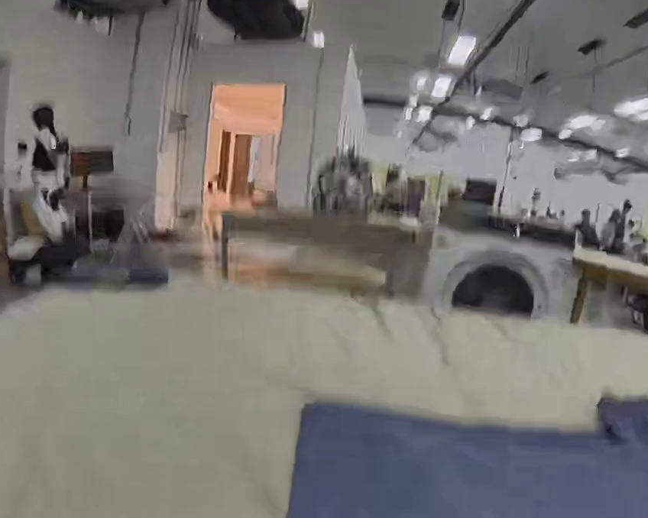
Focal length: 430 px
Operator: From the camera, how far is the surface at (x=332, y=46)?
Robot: roughly 633.6 cm
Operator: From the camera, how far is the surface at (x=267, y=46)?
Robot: roughly 644.3 cm
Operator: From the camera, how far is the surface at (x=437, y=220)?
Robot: roughly 165.3 cm
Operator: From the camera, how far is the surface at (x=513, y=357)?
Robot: roughly 78.4 cm
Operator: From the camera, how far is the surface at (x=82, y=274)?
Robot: roughly 101.2 cm
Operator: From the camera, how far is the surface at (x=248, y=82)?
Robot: roughly 657.1 cm
